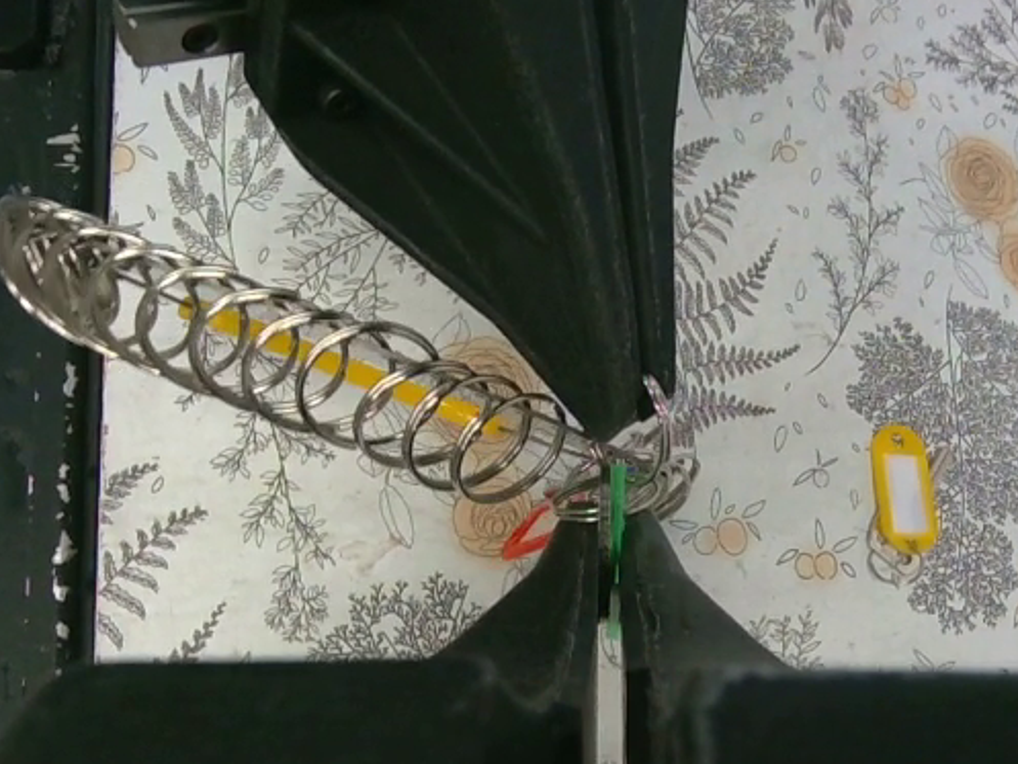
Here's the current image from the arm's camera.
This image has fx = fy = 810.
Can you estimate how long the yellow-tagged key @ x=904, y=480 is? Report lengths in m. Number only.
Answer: 0.047
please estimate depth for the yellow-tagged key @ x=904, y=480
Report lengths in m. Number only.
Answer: 0.295
